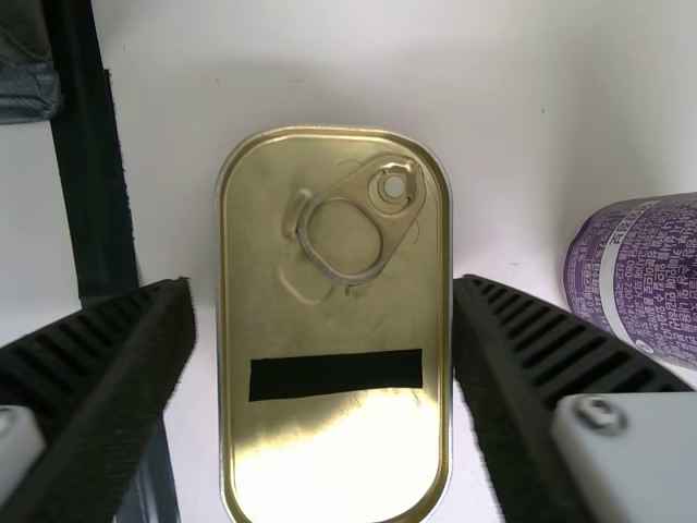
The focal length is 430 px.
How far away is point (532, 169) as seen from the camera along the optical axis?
15.8 cm

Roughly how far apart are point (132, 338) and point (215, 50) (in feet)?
0.327

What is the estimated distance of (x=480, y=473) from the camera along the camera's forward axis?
161 mm

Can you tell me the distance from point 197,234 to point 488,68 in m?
0.118

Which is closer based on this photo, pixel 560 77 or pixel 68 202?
pixel 68 202

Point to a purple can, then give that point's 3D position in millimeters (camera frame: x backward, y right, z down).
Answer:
[643,278], at (-123, 85, 5)

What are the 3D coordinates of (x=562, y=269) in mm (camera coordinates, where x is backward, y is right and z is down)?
(-161, 81, 3)

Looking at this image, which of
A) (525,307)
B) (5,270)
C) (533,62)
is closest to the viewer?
(525,307)

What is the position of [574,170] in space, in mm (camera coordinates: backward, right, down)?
(-160, 85, -34)

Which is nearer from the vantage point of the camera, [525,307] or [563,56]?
[525,307]

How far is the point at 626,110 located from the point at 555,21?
44 millimetres

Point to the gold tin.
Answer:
[334,295]

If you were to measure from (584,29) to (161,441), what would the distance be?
0.212 meters

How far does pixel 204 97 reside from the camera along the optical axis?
0.140 metres

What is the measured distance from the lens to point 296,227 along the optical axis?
0.336 feet

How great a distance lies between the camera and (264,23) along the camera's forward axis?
0.465ft

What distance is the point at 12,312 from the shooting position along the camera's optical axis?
0.442 feet

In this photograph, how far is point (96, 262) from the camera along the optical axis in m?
0.137

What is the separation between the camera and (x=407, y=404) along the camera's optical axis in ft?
0.359
